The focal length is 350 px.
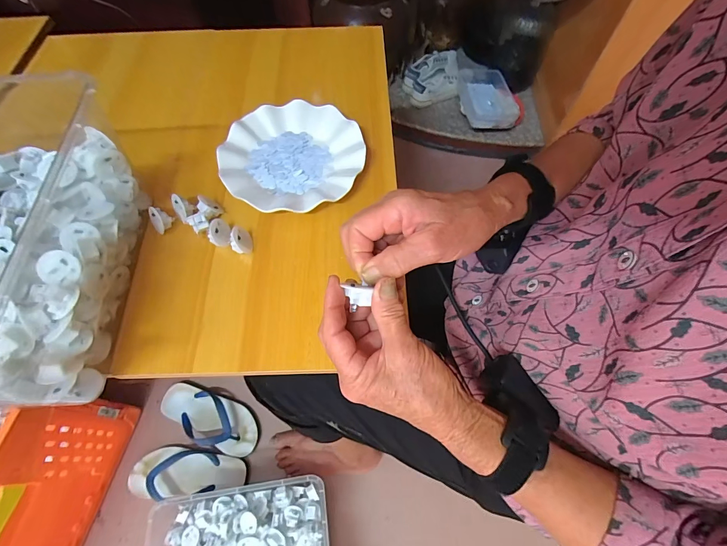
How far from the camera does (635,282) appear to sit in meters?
0.221

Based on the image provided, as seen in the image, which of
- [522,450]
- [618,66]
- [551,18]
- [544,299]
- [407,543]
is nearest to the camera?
[522,450]

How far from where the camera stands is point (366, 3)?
1.016 meters

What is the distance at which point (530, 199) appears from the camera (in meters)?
0.306

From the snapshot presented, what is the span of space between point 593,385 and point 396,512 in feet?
2.046

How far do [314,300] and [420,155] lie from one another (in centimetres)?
110.6

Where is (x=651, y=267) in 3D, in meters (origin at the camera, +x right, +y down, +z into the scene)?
(0.172, -0.003, 0.209)

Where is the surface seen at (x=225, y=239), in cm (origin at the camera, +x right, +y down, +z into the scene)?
(-15.9, -3.8, 40.3)

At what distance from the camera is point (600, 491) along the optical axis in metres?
0.251

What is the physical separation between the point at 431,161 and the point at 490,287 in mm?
1094

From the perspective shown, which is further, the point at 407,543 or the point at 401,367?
the point at 407,543

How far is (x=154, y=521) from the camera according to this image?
0.590 meters

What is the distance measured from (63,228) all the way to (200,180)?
0.158 meters

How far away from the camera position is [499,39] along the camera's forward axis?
118.1 centimetres

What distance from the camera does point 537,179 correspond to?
30.8 centimetres

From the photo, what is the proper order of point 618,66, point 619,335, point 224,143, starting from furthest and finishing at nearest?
point 618,66, point 224,143, point 619,335

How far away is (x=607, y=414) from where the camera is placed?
22.6cm

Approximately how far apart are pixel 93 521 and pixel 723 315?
1011 millimetres

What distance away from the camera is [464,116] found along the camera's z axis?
3.642ft

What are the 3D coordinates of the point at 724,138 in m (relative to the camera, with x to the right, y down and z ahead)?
(0.189, -0.070, 0.183)

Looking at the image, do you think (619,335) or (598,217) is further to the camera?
(598,217)

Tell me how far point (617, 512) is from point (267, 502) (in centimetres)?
54.6

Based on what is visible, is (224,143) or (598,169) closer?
(598,169)
